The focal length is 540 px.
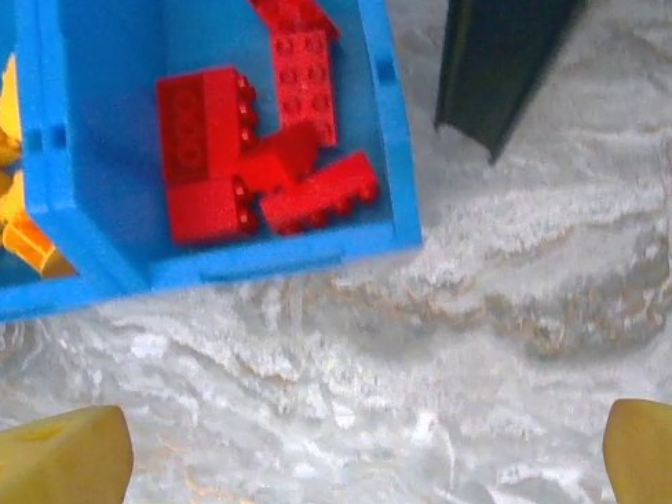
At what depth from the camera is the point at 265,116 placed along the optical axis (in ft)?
1.095

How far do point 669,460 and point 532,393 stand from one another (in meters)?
0.239

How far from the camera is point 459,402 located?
0.305m

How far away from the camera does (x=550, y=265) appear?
0.998ft

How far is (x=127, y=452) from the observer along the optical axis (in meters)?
0.099

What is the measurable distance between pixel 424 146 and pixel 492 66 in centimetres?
11.0

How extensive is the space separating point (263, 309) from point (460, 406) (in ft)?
0.417

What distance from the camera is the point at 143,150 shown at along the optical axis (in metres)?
0.290

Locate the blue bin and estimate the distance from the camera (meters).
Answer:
[384, 102], 0.211 meters

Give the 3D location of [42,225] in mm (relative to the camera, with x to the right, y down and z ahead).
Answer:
(-125, -12, 233)

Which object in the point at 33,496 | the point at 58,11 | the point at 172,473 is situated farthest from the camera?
the point at 172,473

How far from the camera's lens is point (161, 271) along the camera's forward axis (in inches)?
10.90

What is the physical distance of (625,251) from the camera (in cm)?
29.9

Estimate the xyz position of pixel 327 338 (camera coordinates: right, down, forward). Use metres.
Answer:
(-0.005, 0.050, 0.319)

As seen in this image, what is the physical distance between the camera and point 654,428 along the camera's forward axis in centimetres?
7.8

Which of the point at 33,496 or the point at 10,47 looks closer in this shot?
the point at 33,496

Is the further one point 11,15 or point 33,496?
point 11,15

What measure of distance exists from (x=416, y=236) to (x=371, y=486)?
0.150 meters
